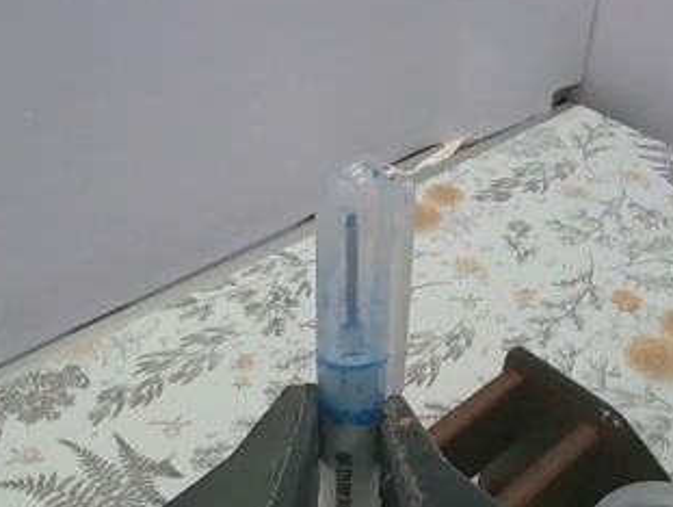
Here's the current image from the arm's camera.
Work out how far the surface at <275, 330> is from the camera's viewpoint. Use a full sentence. From where the picture was taken, the surface at <275, 330> is about 0.524 meters away.
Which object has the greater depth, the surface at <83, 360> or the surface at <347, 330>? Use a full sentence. Of the surface at <83, 360> and the surface at <347, 330>, the camera is farther from the surface at <83, 360>.
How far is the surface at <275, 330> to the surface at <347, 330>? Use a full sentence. Measured in 3D, the distance from the surface at <275, 330> to the surface at <347, 330> is 0.387 meters.
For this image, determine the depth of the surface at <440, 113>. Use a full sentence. Seen from the camera, the surface at <440, 113> lies at a depth of 0.724 meters.
